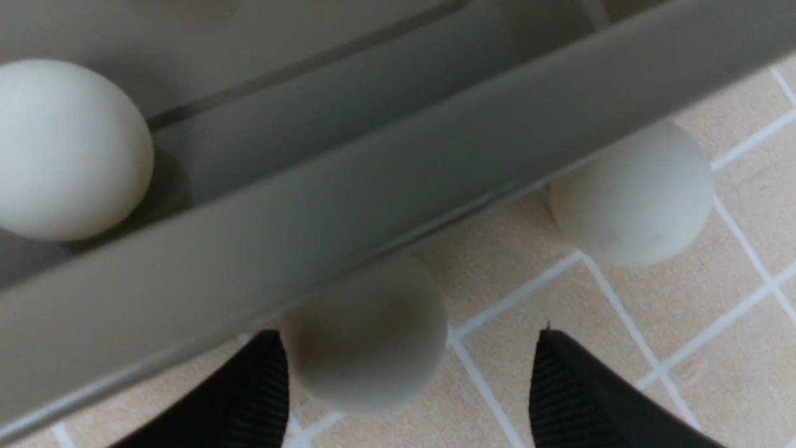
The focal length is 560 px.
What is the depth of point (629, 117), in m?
0.078
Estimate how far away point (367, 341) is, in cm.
12.0
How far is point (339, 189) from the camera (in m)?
0.068
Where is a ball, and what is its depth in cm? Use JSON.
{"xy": [76, 139], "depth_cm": 11.3}
